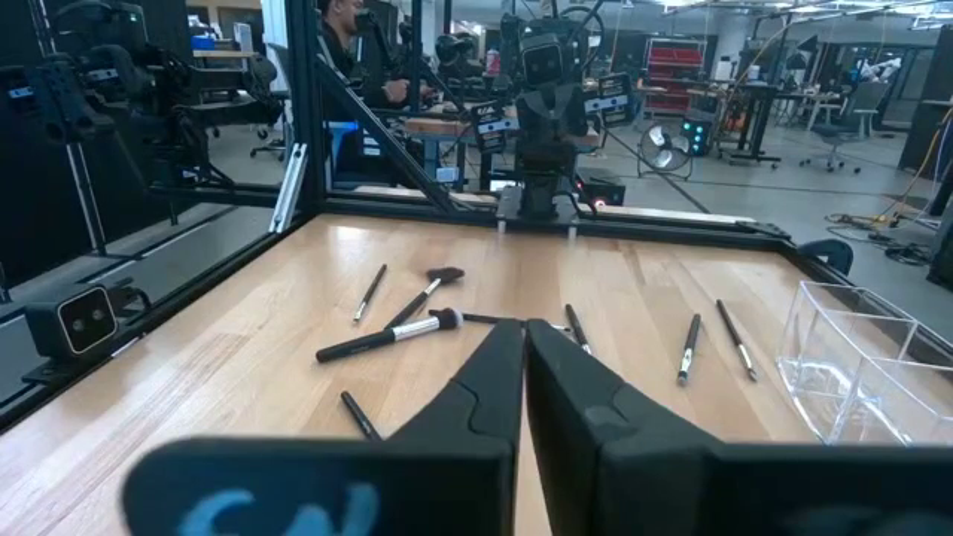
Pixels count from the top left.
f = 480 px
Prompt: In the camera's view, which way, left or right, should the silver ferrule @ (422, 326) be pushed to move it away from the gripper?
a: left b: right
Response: a

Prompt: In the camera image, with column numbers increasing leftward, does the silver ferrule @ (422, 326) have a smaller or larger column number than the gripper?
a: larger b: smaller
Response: a

